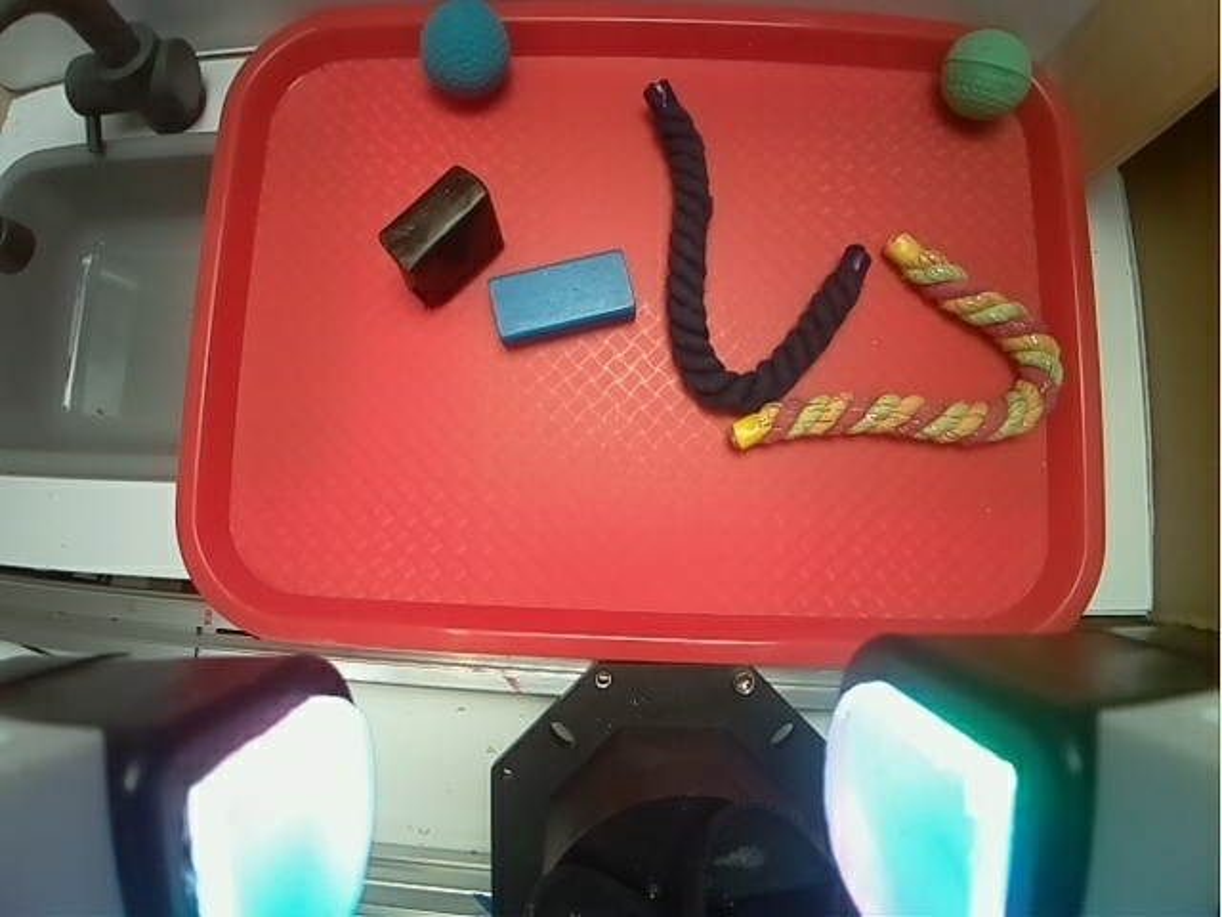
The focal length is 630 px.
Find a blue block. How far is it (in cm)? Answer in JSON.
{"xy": [564, 295], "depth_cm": 28.4}
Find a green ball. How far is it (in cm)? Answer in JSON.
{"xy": [988, 73], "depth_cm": 26.8}
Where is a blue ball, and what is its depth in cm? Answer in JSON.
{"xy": [463, 46], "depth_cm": 28.0}
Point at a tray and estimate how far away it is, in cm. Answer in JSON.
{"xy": [575, 518], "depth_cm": 28.7}
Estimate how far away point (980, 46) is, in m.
0.268
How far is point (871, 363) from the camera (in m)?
0.283
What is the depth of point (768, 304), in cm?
29.1
